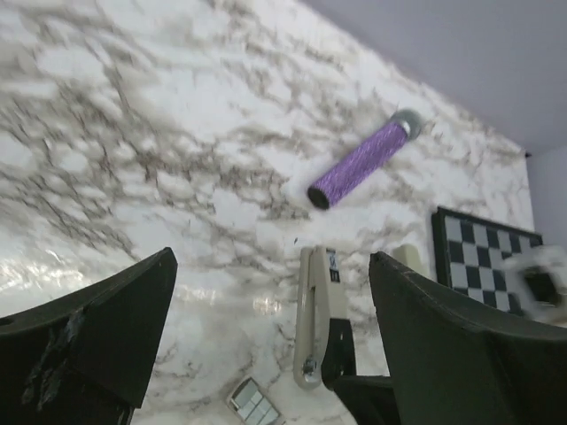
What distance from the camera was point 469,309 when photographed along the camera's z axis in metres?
0.084

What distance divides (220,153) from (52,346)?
0.328m

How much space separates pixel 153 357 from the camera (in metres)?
0.126

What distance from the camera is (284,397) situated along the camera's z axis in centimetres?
35.5

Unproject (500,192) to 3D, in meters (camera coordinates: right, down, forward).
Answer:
(0.424, -0.048, 0.680)

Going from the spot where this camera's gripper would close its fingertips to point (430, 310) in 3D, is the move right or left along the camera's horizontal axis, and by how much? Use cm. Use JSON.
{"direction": "right", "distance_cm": 4.3}

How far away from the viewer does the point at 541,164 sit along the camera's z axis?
79.7cm

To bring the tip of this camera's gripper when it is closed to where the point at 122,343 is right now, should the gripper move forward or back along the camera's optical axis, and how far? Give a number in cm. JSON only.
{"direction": "back", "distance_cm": 4.7}

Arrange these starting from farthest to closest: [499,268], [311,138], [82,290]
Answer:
[499,268]
[311,138]
[82,290]

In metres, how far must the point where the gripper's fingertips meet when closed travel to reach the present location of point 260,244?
0.235

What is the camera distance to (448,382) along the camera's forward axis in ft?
0.256

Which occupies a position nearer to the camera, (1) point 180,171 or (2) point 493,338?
(2) point 493,338

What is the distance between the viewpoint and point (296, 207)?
1.376 feet

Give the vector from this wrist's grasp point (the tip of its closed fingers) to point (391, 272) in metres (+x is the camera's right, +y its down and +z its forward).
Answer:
(0.043, 0.000, -0.029)

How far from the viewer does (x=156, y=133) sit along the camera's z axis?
0.352m

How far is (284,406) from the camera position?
0.352 meters

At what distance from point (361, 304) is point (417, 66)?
1.419ft

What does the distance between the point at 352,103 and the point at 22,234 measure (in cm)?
43.4

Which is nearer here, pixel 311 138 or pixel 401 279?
pixel 401 279

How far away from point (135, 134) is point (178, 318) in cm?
18.4

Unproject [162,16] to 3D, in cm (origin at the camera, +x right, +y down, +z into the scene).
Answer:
(-13.9, -22.7, 38.8)

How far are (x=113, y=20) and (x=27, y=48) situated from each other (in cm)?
8.9

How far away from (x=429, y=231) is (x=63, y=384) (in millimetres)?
536

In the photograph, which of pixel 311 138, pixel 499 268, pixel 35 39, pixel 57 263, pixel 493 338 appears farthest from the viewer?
pixel 499 268

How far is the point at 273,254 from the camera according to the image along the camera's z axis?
388mm

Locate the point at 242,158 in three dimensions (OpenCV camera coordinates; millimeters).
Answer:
(-50, -67, 397)

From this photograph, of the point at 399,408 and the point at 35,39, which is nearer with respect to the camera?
the point at 399,408
